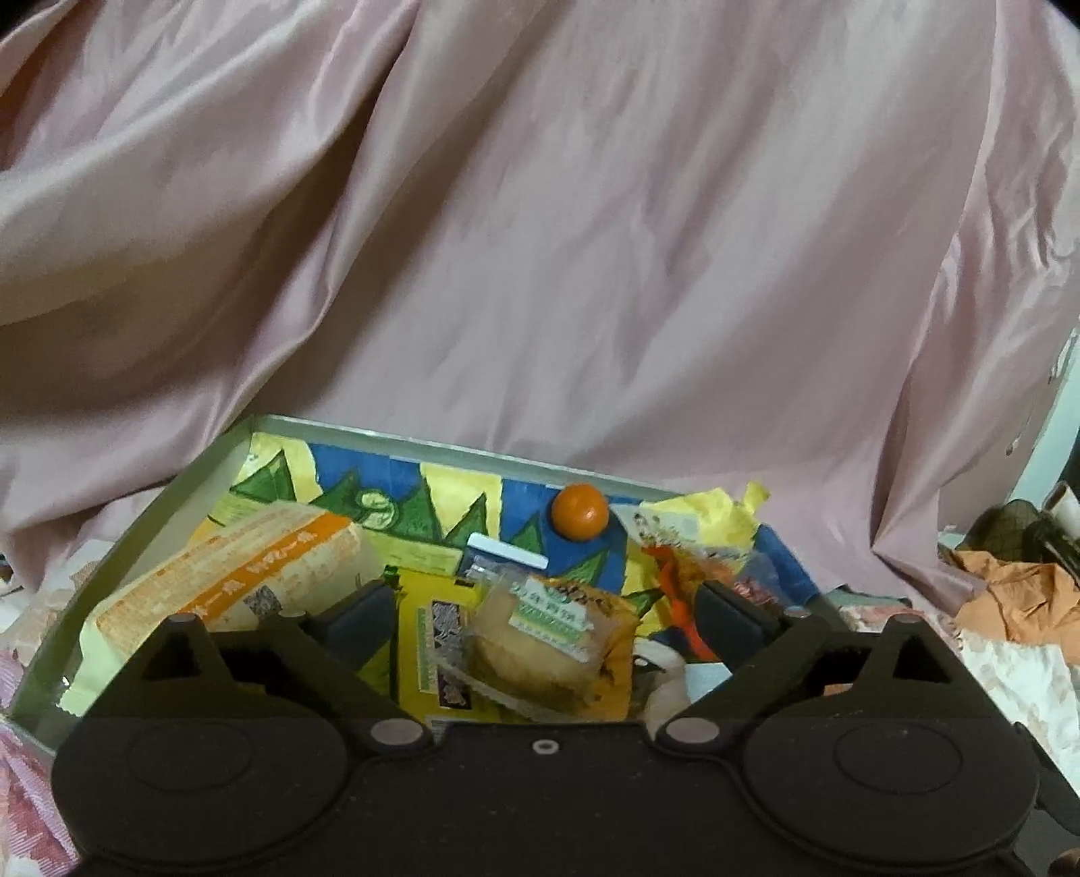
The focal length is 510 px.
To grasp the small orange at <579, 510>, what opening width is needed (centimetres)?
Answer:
~3.6 centimeters
